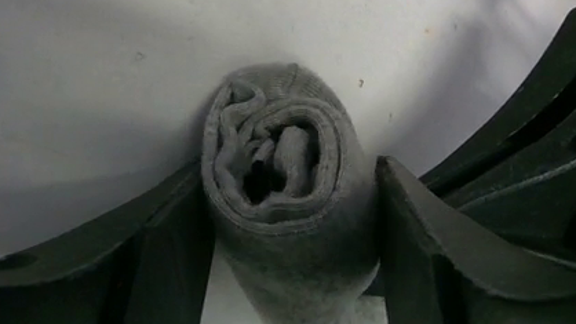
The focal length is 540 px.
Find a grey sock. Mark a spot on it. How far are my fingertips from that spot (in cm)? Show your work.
Where the fingertips would meet: pixel (294, 165), depth ≈ 14.9 cm
Grey sock: pixel (285, 167), depth ≈ 13.5 cm
Ahead = object depth − fingertip depth = 13.5 − 14.9 = -1.4 cm
Right of the fingertips ≈ -0.2 cm
Down from the fingertips ≈ -0.1 cm
Total distance = √(ahead² + right² + down²) = √((-1.4)² + (-0.2)² + (-0.1)²) = 1.4 cm
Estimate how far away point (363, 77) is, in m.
0.194
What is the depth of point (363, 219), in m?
0.137
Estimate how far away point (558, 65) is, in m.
0.181
